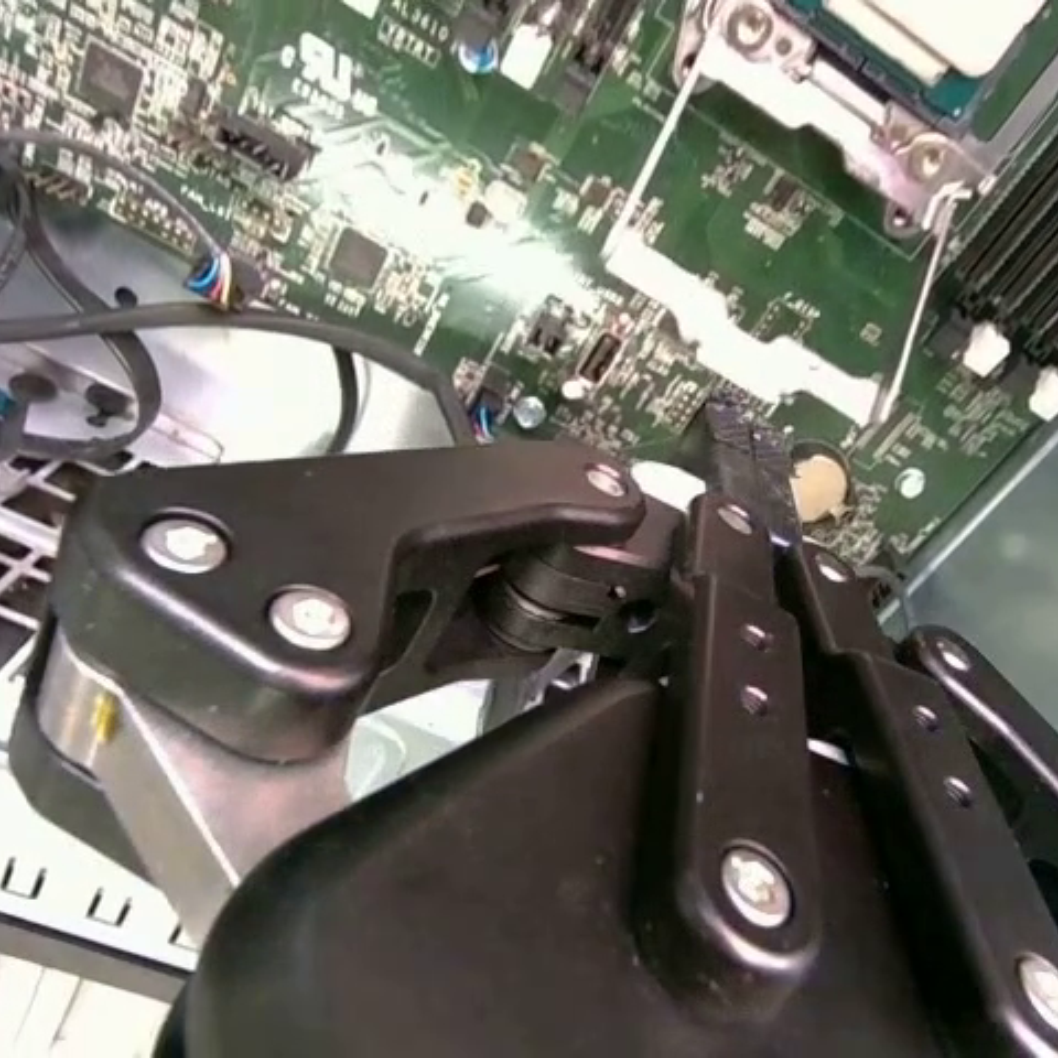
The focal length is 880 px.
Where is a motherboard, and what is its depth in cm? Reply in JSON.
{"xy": [878, 219], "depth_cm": 19.6}
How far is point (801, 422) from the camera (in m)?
0.223
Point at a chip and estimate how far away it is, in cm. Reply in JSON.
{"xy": [111, 78], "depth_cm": 18.0}
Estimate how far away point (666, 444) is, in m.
0.226
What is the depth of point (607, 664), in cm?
11.8
